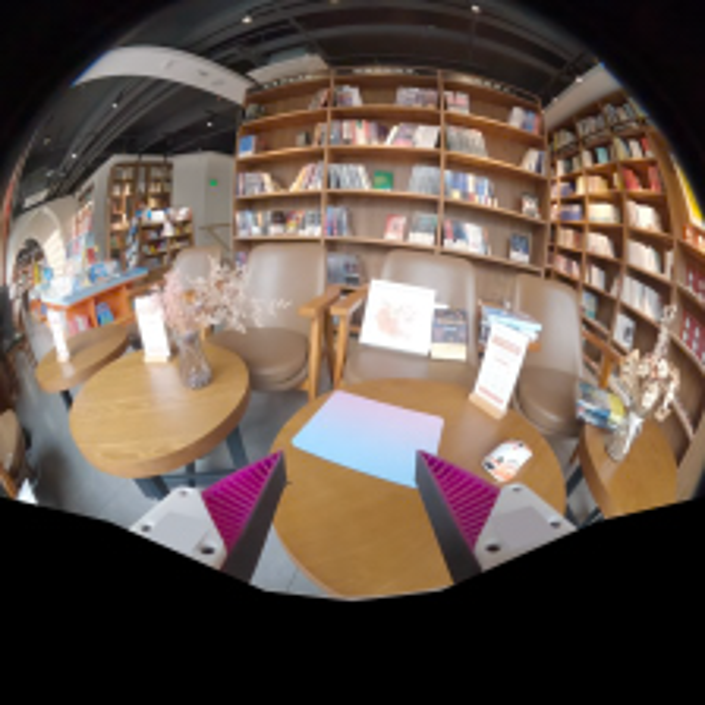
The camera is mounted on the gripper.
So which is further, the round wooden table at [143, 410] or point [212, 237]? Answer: Point [212, 237], it's more distant.
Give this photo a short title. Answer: Gripper in a reading café
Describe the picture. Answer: A two-jawed gripper with magenta ridged pads reaches toward a round wooden table holding a pink-and-blue mat, a patterned computer mouse and a sign, with brown chairs and full bookshelves behind.
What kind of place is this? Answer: It looks like a bookshop or library seating area with tables and chairs.
